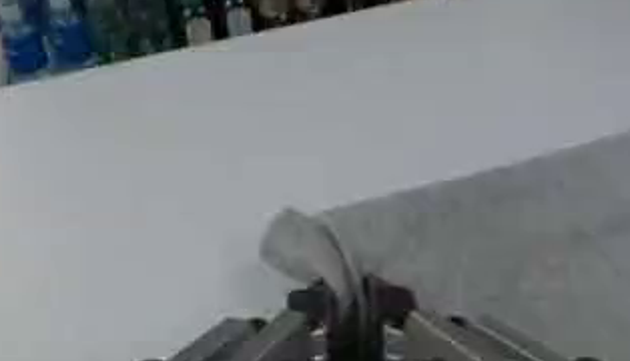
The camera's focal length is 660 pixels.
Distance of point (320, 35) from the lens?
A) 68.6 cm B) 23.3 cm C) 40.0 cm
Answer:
C) 40.0 cm
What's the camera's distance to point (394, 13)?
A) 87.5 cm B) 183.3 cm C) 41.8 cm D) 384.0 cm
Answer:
C) 41.8 cm
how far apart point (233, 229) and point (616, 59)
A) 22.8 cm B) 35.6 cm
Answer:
A) 22.8 cm
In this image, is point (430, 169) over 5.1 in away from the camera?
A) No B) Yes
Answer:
B) Yes
